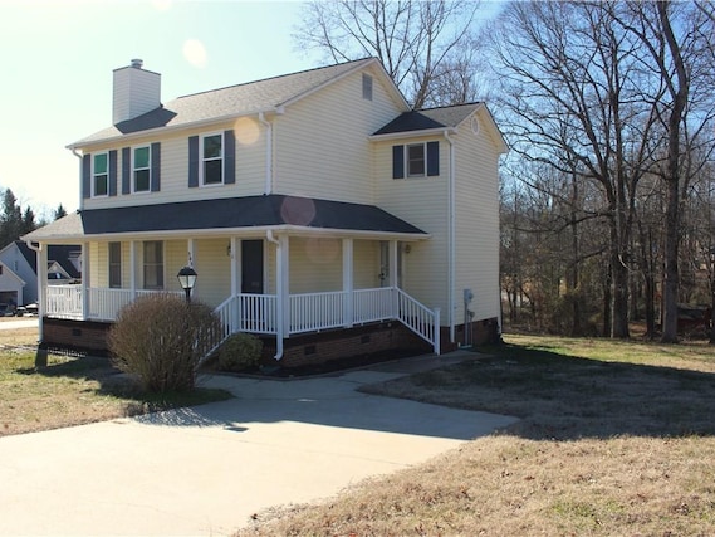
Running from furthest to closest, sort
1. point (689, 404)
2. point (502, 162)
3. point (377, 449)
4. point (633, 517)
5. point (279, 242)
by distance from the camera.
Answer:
1. point (502, 162)
2. point (279, 242)
3. point (689, 404)
4. point (377, 449)
5. point (633, 517)

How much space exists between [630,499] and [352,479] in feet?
7.95

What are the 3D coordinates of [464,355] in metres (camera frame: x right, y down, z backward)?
(2.70, 2.19, -16.47)

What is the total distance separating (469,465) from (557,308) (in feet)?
90.7

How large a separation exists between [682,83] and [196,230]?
17.5m

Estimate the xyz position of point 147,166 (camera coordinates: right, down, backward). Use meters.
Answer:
(-5.77, -2.80, -17.66)

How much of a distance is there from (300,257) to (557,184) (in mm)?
21714

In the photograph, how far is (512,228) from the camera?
2908cm

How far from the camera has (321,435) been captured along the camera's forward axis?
26.2ft

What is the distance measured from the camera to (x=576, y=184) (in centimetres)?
2951

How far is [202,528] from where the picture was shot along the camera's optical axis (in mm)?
4875

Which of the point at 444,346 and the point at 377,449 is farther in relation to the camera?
the point at 444,346

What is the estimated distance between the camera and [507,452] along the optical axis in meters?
6.92

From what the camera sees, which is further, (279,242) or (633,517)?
(279,242)

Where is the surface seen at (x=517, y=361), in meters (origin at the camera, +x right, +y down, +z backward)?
(3.79, 2.21, -15.52)

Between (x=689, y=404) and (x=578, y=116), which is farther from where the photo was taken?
(x=578, y=116)

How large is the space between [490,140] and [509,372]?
9032mm

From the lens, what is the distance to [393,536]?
15.3 ft

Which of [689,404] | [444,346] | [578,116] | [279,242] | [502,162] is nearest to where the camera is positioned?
[689,404]

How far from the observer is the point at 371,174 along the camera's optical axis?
1841cm

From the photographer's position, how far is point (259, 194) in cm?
1513

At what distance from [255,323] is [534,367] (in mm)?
6152

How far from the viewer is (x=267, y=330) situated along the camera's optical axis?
13382 millimetres
